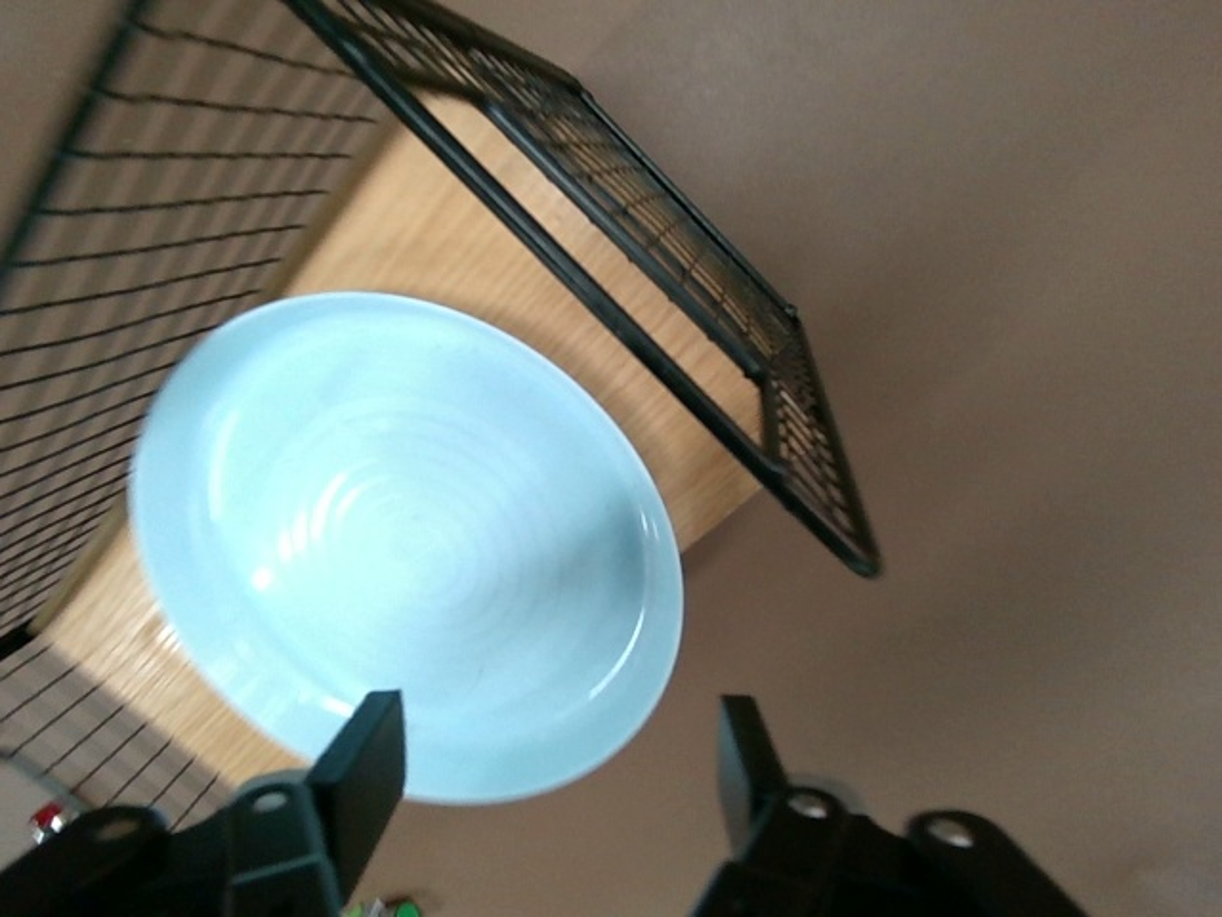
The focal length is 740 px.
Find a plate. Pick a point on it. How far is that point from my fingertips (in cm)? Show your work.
Where the fingertips would meet: pixel (567, 730), depth ≈ 16.4 cm
Plate: pixel (384, 501), depth ≈ 24.3 cm
Ahead = object depth - fingertip depth = 24.3 - 16.4 = 7.9 cm
Right of the fingertips ≈ -6.5 cm
Down from the fingertips ≈ -4.7 cm
Straight-line distance = √(ahead² + right² + down²) = √(7.9² + (-6.5)² + (-4.7)²) = 11.3 cm
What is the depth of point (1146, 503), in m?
0.370
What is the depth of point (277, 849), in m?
0.102
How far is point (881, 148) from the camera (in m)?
0.332
